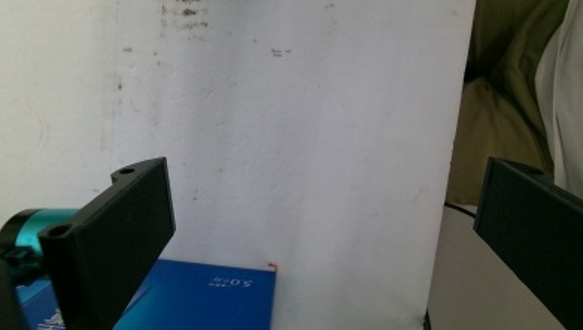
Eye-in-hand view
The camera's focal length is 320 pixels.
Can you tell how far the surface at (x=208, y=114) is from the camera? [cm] 27.8 centimetres
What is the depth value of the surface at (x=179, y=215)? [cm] 28.7 centimetres
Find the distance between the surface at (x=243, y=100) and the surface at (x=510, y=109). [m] 0.327 metres
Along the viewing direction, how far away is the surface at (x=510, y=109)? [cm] 38.8 centimetres
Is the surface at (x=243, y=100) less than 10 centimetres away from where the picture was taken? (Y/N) N
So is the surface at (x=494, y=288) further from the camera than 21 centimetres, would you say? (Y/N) Y
